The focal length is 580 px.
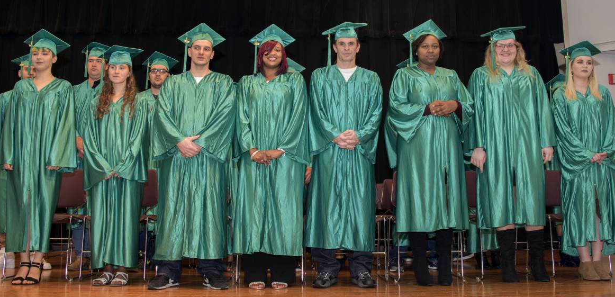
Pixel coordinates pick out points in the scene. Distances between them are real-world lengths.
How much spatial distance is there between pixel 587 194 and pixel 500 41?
1450 mm

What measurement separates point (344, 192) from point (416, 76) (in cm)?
108

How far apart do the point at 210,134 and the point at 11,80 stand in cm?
551

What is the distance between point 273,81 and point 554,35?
235 inches

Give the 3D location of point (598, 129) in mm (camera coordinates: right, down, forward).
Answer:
(2434, -155, 4885)

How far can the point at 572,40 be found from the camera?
8.29m

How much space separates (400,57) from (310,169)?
447cm

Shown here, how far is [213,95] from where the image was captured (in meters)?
4.40

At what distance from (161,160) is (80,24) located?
15.6 feet

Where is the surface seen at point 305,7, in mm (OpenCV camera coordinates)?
(-35, -2036, 8408)

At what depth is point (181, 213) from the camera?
425 cm

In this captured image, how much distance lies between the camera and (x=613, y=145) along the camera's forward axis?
4.89 metres

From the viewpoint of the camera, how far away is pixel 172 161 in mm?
4323

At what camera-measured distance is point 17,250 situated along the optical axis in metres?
4.56

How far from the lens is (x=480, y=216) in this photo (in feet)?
15.3

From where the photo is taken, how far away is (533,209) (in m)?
4.46

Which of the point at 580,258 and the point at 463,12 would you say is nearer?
the point at 580,258

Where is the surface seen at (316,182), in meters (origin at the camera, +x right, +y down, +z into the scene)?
(0.07, 0.26, 4.49)

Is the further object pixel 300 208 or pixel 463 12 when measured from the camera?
pixel 463 12

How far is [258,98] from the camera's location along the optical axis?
4.40 meters
